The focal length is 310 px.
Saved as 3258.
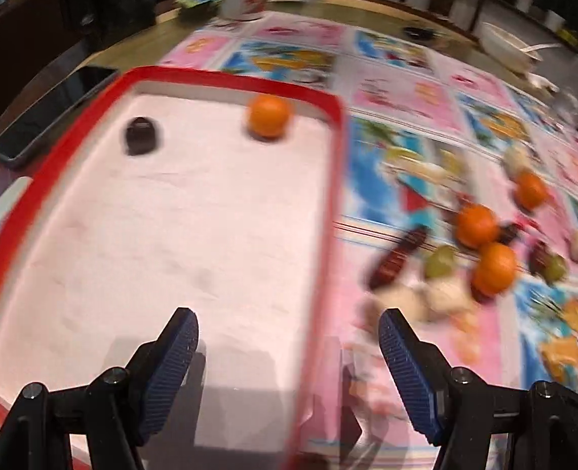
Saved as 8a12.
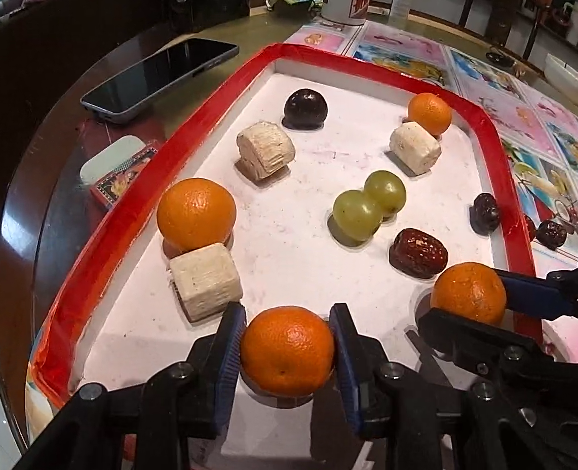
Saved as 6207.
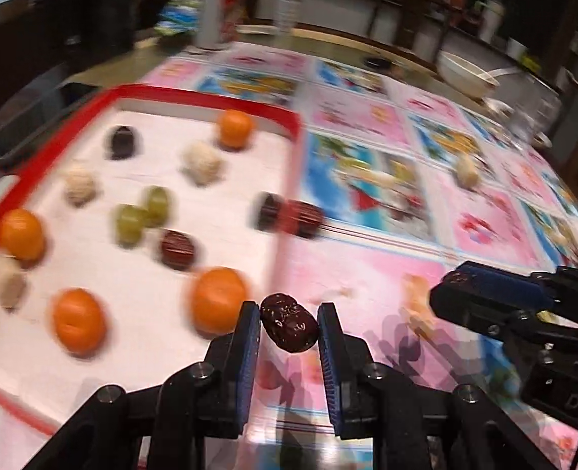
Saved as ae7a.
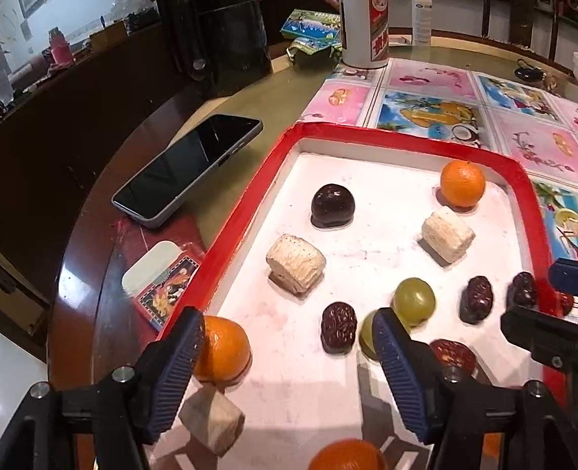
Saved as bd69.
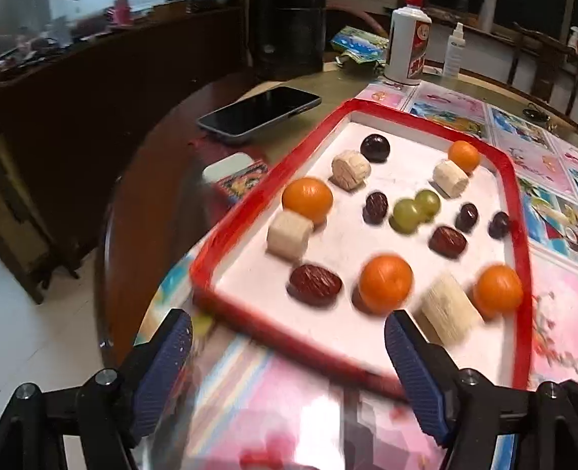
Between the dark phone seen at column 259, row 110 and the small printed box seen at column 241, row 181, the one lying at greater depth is the dark phone.
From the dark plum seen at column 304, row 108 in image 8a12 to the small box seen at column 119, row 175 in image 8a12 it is 13.3 cm.
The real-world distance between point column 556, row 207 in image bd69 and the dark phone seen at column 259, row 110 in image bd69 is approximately 39.1 cm.
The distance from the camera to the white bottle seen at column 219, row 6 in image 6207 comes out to 40.4 cm.
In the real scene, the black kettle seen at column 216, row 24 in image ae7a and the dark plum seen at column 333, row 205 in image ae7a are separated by 40.6 cm, point to point.
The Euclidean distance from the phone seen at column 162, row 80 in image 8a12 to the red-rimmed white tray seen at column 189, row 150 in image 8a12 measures 12.5 cm.
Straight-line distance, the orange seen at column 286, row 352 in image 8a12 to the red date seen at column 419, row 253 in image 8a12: 8.4 cm.
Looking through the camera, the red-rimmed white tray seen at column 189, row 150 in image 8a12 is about 17.0 cm away.
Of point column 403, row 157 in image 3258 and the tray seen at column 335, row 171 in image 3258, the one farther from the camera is point column 403, row 157 in image 3258.
